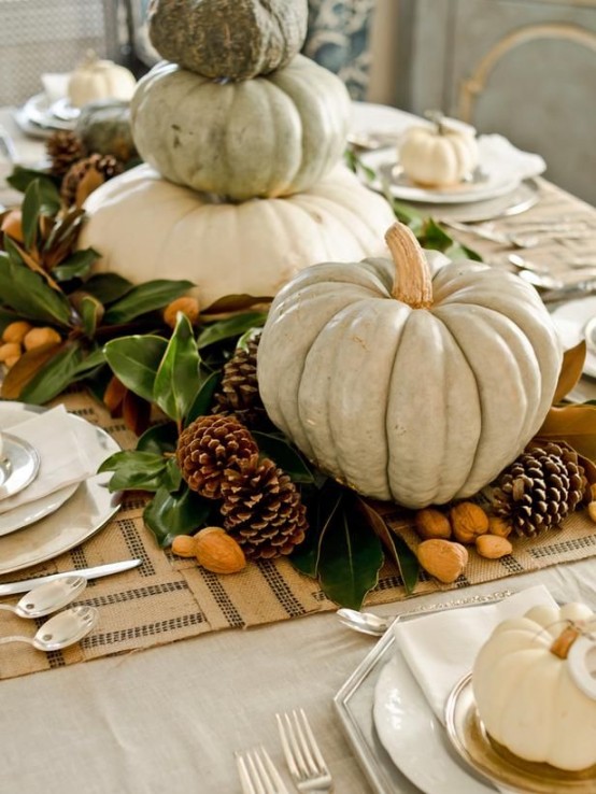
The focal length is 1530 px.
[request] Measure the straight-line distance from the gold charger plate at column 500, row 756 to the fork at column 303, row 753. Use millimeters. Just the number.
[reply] 141
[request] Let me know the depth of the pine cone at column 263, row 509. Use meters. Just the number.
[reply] 1.298
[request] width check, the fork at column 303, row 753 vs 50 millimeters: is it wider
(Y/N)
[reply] N
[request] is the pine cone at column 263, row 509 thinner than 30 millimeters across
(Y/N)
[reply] N
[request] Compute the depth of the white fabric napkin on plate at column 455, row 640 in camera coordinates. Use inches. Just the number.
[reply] 45.0
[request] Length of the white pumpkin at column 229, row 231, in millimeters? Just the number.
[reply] 347
